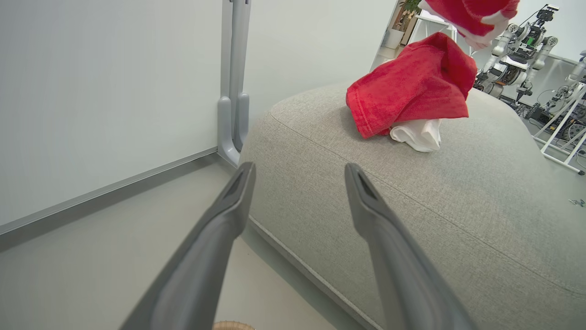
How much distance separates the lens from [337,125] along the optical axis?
14.65 inches

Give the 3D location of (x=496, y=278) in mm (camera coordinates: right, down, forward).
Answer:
(233, 121, 245)

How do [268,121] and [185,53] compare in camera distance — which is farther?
[185,53]

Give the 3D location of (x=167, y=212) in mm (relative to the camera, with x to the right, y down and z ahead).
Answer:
(-341, 104, 592)

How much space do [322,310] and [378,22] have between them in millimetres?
1241

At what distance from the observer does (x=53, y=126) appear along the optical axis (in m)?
0.391

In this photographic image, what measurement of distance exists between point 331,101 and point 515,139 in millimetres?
400

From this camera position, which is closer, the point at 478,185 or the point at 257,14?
the point at 478,185

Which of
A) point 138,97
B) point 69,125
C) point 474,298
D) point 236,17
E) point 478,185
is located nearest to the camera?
point 474,298

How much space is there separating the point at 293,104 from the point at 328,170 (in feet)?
0.545

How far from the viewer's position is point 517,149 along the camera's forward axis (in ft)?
1.337

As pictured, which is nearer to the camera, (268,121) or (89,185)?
(268,121)

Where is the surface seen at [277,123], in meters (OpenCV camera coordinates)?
(-0.030, -0.091, 0.400)

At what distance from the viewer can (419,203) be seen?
289 mm

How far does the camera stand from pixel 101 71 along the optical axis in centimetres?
40.5

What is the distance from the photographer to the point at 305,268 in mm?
434

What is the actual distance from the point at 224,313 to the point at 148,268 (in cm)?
19.8

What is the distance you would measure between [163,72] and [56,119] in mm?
221

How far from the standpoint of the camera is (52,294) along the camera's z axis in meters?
0.391

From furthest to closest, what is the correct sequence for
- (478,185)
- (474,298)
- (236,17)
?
(236,17), (478,185), (474,298)

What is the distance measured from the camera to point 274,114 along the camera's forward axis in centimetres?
41.7

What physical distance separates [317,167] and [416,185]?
0.140 meters

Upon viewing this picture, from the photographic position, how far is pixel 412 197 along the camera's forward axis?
0.293 meters
